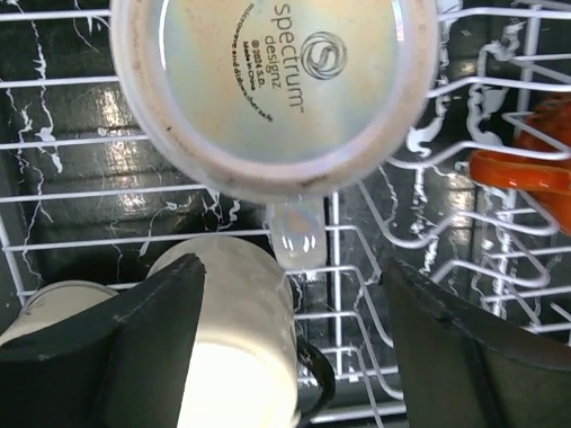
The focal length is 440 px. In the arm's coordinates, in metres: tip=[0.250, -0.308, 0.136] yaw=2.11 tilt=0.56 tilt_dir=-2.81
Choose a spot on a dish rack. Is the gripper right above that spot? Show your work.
Dish rack: at (512, 275)
Going straight down, the gripper lands at: (270, 178)
Offset right in the image ≈ 0.172 m
Offset up in the image ≈ -0.074 m
Image right, in the arm's axes = (cos(yaw), sin(yaw)) = (cos(2.11), sin(2.11)) = (-0.513, 0.858)
Image up, in the arm's axes = (-sin(yaw), cos(yaw)) = (-0.858, -0.513)
Move = offset right × image right + offset up × image up = 0.172 × (-0.513, 0.858) + (-0.074) × (-0.858, -0.513) = (-0.025, 0.186) m
Goal = tip + move = (0.250, -0.308) + (-0.025, 0.186) = (0.225, -0.122) m
Distance to move = √((-0.025)² + 0.186²) = 0.188 m
Lined up (within 0.02 m)? 0.188 ≥ 0.02, so no
